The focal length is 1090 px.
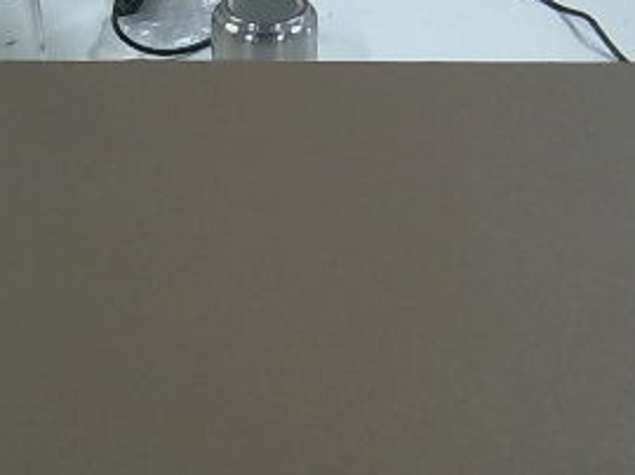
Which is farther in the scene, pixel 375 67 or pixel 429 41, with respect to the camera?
pixel 429 41

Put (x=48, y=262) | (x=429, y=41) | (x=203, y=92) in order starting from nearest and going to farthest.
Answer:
(x=48, y=262) < (x=203, y=92) < (x=429, y=41)

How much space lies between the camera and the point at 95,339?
0.304 m

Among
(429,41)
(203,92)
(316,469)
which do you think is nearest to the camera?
(316,469)

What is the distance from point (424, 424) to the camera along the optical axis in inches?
11.19

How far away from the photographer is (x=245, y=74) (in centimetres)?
42.0

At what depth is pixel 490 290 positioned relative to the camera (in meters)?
0.326

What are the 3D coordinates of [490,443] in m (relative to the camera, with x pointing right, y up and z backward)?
(0.044, -0.052, -0.280)

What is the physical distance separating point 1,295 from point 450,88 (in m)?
0.188

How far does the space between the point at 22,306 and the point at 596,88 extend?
0.230 metres

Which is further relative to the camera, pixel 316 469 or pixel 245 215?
pixel 245 215

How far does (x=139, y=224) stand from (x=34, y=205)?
0.036 metres

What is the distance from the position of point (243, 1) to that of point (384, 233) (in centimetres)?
27.0

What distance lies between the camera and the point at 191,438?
0.277m

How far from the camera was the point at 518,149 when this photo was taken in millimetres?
385

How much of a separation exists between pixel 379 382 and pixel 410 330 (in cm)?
2.3

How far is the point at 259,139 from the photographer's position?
15.15 inches

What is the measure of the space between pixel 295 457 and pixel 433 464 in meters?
0.035

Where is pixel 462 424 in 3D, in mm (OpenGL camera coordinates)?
(37, -49, -285)

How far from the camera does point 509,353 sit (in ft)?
1.003

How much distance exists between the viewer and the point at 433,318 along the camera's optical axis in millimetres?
316

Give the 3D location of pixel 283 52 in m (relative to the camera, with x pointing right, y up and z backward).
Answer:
(-0.018, 0.095, -0.562)

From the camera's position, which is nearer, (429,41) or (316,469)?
(316,469)
